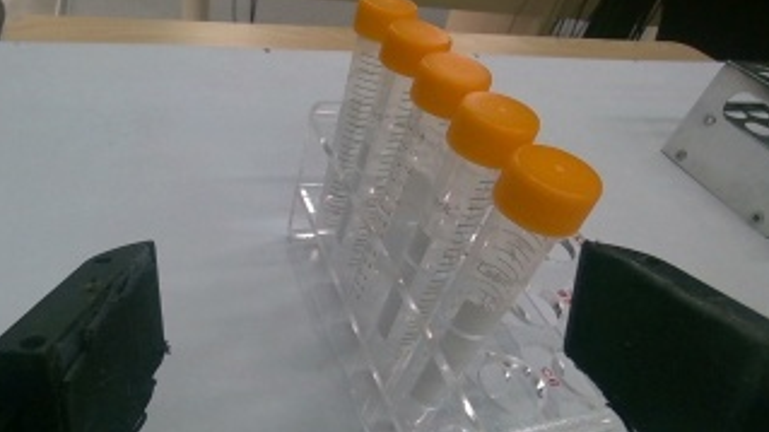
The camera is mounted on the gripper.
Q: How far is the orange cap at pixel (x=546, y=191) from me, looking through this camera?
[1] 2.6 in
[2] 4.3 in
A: [2] 4.3 in
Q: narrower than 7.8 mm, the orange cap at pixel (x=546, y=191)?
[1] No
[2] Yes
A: [1] No
